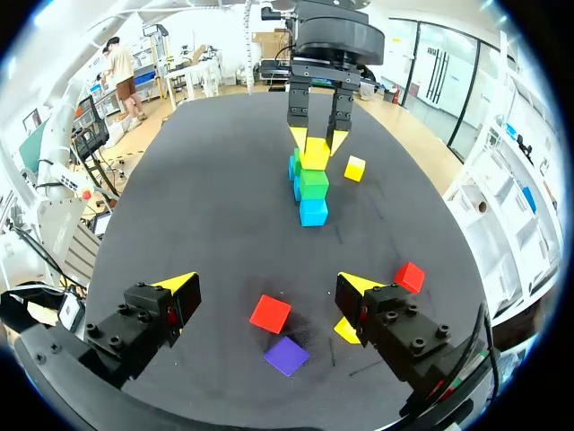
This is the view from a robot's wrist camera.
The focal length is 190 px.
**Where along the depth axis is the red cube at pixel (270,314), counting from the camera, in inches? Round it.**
approx. 6 in

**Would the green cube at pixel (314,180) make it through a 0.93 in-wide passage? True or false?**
false

